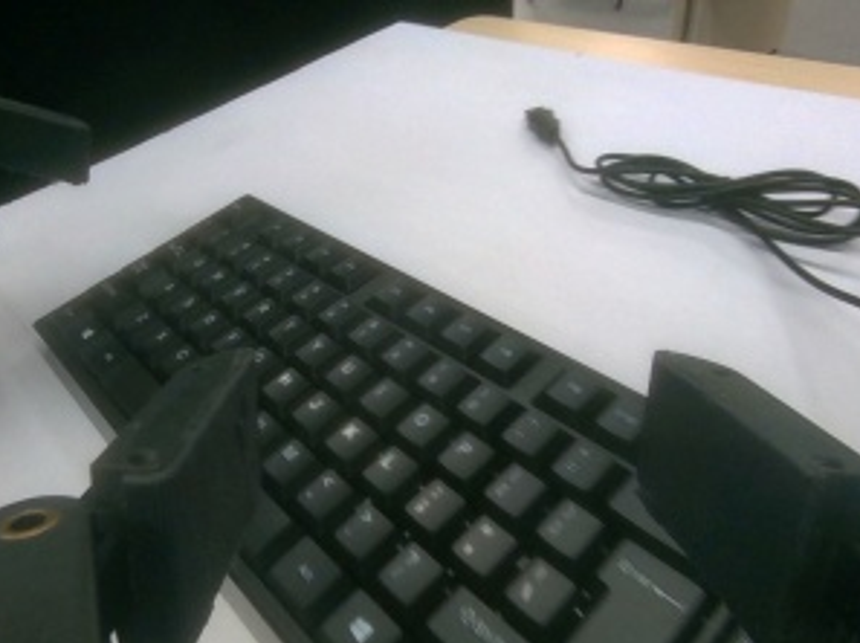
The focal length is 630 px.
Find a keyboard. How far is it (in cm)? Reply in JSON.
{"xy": [458, 563], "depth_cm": 16.9}
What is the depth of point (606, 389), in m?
0.202
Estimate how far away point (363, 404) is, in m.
0.213
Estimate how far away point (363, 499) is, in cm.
19.0
